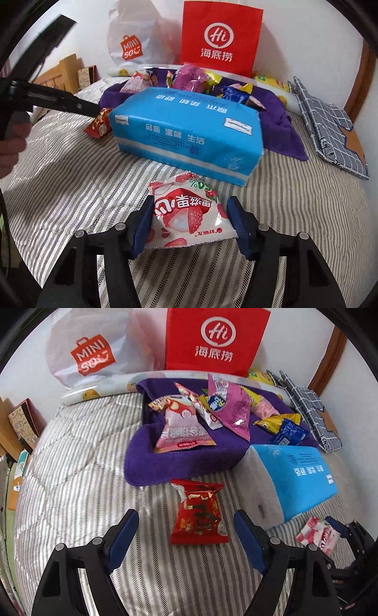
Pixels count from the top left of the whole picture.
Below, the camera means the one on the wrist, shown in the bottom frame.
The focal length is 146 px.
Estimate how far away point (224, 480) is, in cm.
17.7
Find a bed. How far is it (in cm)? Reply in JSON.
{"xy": [70, 474], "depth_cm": 15.6}
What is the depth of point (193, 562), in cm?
12.2
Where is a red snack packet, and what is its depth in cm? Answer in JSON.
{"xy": [199, 513], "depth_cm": 12.8}
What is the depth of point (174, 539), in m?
0.128
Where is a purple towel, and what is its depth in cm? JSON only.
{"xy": [179, 461], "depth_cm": 14.7}
